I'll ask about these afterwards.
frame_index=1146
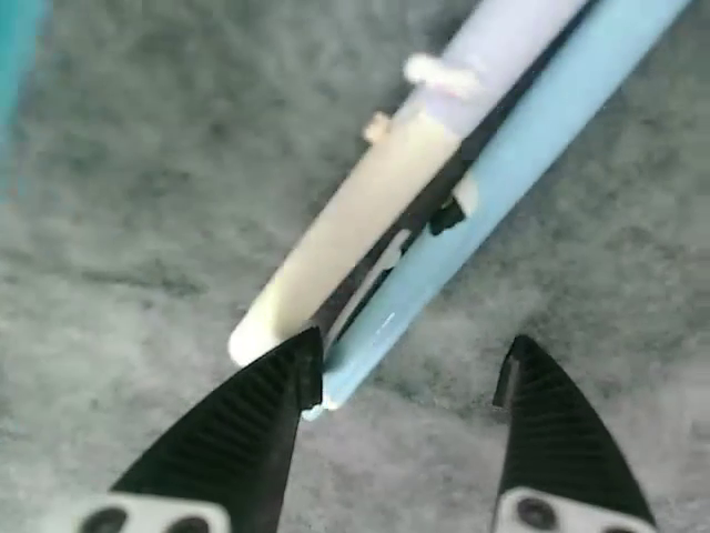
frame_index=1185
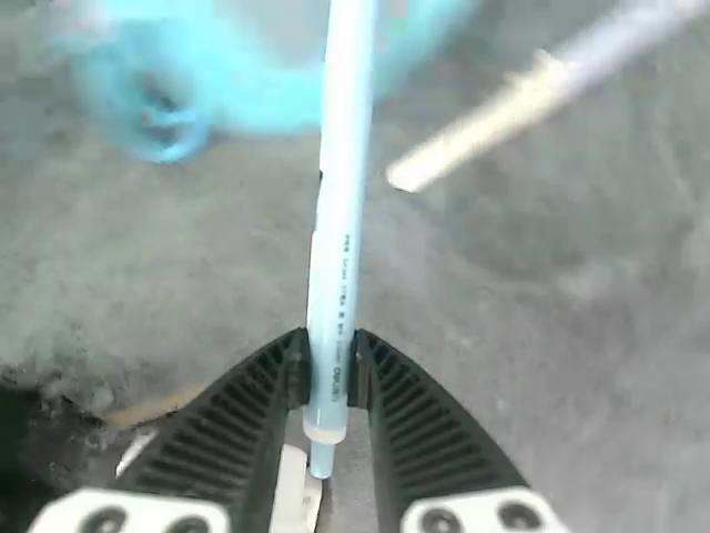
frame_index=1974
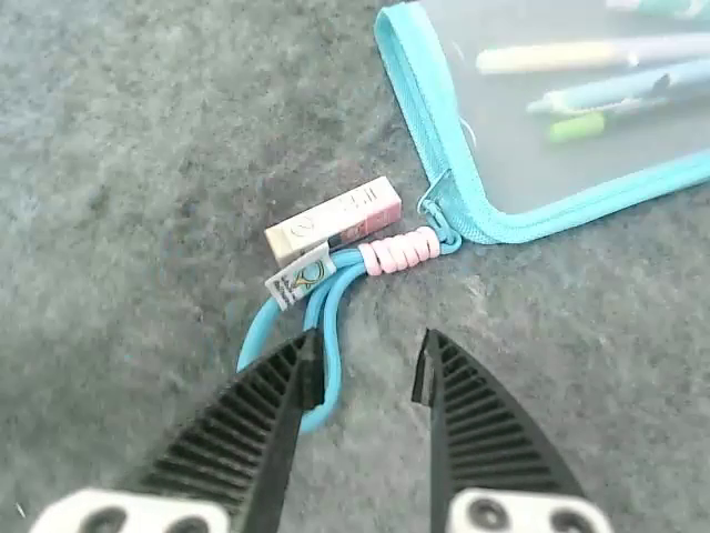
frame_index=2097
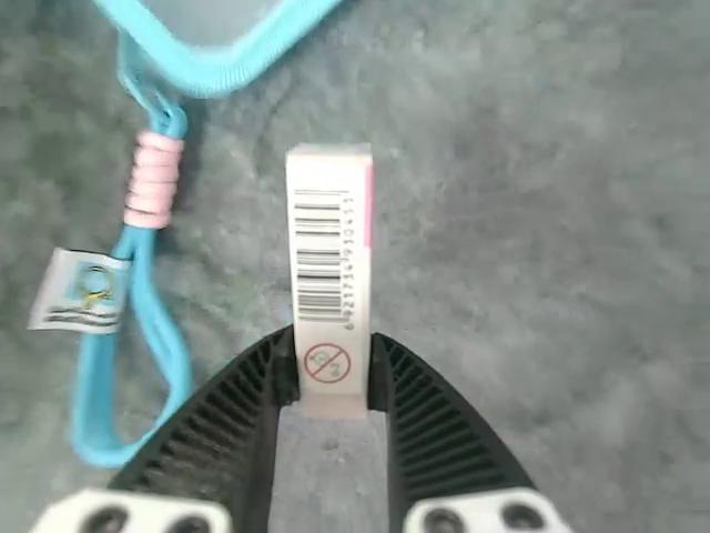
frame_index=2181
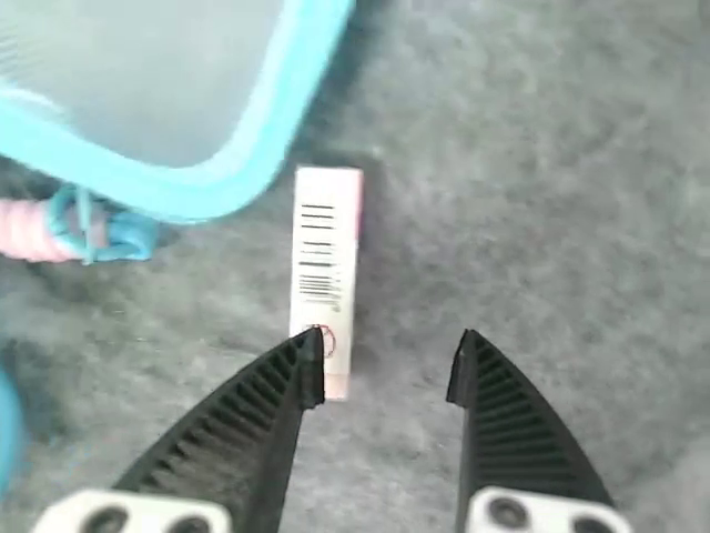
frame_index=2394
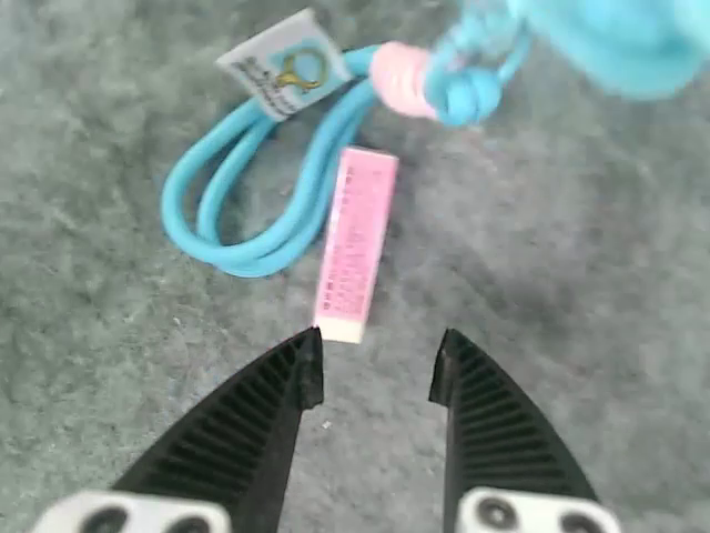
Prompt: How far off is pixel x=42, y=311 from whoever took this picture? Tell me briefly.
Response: Along the camera's viewing axis, pixel x=42, y=311 is 0.170 m out.

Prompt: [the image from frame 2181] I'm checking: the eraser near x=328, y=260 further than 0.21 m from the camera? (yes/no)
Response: No.

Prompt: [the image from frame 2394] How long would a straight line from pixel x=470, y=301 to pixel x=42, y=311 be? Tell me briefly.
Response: distance from pixel x=470, y=301 to pixel x=42, y=311 is roughly 0.146 m

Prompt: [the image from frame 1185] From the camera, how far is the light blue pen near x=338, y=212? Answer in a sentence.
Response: The picture puts the light blue pen near x=338, y=212 at a depth of 0.122 m.

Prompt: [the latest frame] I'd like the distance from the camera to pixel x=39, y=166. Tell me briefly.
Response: Pixel x=39, y=166 is at a depth of 0.162 m.

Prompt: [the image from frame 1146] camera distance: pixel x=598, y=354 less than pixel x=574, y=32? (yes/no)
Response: No.

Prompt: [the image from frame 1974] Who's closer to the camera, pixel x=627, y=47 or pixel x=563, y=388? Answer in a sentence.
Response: Weighing pixel x=627, y=47 against pixel x=563, y=388 for camera distance, the nearer is pixel x=563, y=388.

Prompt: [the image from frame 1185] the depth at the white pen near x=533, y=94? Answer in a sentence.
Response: The white pen near x=533, y=94 appears at a camera distance of 0.212 m.

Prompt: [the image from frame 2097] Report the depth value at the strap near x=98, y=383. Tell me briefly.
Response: The scene depth at the strap near x=98, y=383 is 0.195 m.

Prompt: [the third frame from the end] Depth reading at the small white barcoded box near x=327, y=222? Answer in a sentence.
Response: The distance between the lens and the small white barcoded box near x=327, y=222 is 0.108 m.

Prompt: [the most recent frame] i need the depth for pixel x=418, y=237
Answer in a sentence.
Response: From the look of it, pixel x=418, y=237 is 0.172 m from the camera.

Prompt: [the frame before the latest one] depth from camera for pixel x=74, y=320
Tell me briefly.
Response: From the lens, pixel x=74, y=320 is about 0.148 m away.

